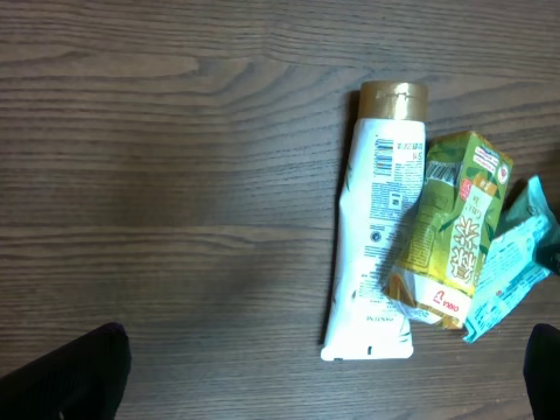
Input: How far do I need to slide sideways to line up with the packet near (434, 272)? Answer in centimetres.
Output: 7.3 cm right
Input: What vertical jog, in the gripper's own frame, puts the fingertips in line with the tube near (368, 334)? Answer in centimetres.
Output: 13.7 cm down
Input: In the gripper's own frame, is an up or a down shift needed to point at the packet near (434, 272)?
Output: down
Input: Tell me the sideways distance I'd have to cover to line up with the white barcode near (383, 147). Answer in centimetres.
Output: 4.3 cm right
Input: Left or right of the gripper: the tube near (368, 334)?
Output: right
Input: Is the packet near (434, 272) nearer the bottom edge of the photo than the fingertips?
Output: no
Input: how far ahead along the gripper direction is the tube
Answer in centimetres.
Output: 14.6 cm
